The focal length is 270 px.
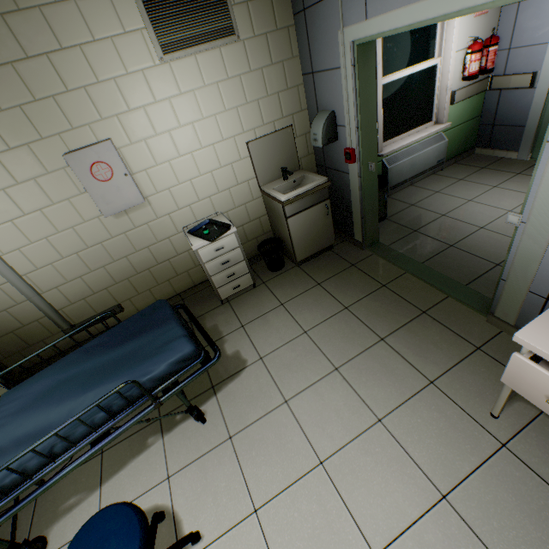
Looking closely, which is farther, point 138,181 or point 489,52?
point 489,52

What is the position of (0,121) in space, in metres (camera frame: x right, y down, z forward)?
(-2.17, -1.21, 2.18)

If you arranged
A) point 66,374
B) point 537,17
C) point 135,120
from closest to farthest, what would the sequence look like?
1. point 66,374
2. point 135,120
3. point 537,17

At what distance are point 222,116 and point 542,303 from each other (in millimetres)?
3154

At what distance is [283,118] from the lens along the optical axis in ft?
10.3

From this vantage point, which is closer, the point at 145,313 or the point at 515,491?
the point at 515,491

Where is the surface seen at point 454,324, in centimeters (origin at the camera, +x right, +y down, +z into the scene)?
(156, 44, 238)

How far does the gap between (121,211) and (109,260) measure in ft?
2.16

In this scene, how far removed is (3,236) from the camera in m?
2.52

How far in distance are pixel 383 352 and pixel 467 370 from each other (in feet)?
1.97

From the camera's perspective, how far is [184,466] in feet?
6.68

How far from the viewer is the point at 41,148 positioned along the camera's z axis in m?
2.36

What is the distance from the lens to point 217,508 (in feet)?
5.86

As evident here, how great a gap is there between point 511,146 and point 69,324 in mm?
6706

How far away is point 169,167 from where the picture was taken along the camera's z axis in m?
2.86

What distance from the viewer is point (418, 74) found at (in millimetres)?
3775

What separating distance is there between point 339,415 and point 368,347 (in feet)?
2.13

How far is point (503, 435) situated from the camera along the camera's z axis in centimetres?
172

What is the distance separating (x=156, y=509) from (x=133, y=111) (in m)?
3.19

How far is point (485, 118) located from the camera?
4.48m

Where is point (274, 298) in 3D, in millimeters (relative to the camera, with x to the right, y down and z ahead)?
(-5, 277, 3219)

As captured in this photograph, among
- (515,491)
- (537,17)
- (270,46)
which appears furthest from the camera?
(537,17)

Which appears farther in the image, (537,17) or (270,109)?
(537,17)
